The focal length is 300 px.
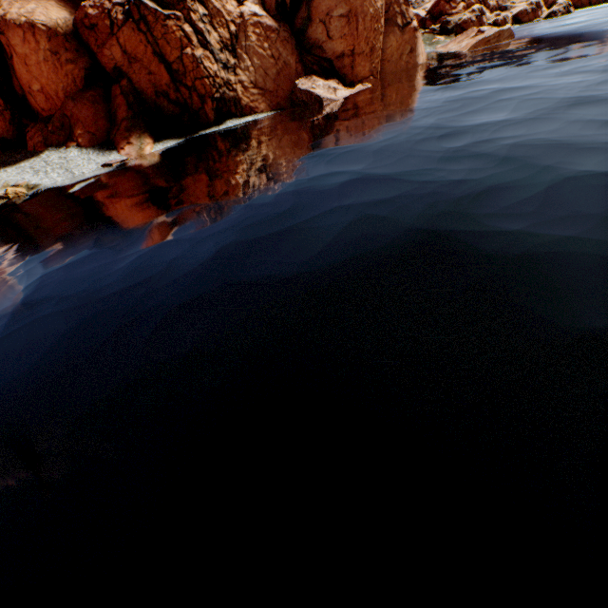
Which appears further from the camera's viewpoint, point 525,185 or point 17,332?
point 525,185

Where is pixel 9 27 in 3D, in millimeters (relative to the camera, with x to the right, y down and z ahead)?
(-34810, -32680, 35875)

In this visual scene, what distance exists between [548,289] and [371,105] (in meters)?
30.4

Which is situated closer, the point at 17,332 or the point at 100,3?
the point at 17,332

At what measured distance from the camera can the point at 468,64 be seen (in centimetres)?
3931

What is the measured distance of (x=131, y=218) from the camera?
65.5ft

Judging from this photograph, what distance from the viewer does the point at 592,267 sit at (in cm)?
903

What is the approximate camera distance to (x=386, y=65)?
46094 mm

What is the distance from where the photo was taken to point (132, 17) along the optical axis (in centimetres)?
3412

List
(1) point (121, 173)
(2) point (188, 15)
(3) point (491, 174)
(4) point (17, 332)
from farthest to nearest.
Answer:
(2) point (188, 15) > (1) point (121, 173) > (3) point (491, 174) > (4) point (17, 332)

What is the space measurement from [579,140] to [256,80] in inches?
1471

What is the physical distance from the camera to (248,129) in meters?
34.7

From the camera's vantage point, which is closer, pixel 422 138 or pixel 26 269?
pixel 26 269

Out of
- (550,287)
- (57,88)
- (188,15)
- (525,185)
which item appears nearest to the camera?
(550,287)

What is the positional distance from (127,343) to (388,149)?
1930 cm

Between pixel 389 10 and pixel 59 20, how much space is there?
41118 mm

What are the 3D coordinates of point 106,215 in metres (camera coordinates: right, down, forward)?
(-13.86, -6.25, 21.38)

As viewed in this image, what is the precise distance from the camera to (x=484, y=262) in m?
10.1

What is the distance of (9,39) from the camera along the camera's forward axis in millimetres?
36594

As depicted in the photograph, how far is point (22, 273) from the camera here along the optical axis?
16.6 meters

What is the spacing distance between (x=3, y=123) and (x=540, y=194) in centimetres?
6195

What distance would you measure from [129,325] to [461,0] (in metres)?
90.9

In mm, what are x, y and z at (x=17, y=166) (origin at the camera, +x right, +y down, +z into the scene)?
(-34449, -16510, 36562)
